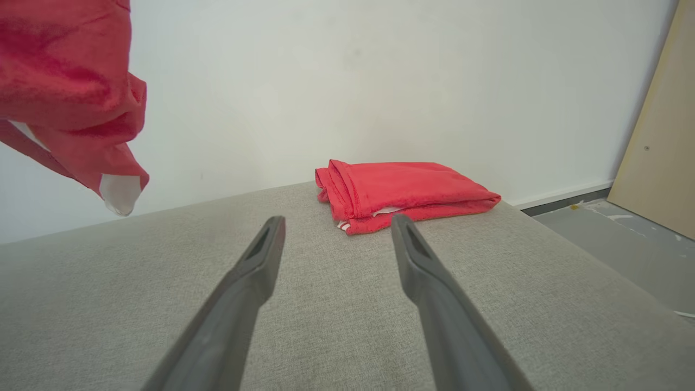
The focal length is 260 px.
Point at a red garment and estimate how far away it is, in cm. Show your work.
Position in the image: (370, 190)
Opposite edges: (318, 196), (499, 201)
Size in the image = √((499 - 318)² + (201 - 196)²) = 181 px
Real size ≈ 23.9 cm
Depth = focal length · real size / size in the image = 260 · 23.9 / 181 = 34.3 cm
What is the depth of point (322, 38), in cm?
52.4
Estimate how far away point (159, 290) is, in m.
0.250
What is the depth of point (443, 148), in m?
0.690
